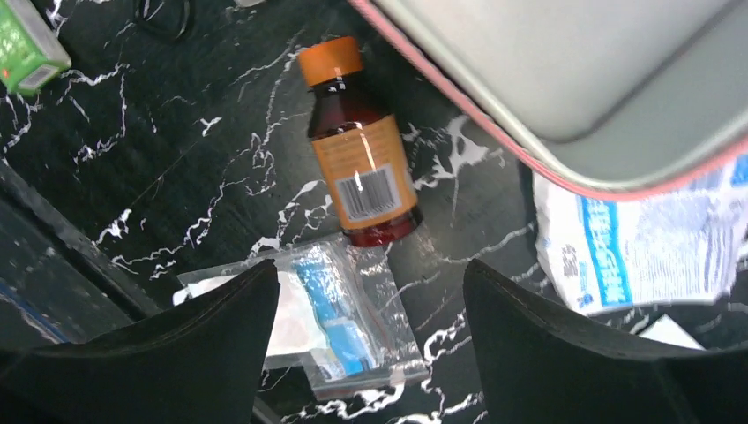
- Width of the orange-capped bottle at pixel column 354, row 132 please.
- 41 millimetres
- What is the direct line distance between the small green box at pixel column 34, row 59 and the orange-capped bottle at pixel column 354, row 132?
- 183 millimetres or so.
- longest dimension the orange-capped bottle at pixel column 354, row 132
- About 97 millimetres.
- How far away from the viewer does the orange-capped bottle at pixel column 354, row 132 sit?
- 174 millimetres, roughly.
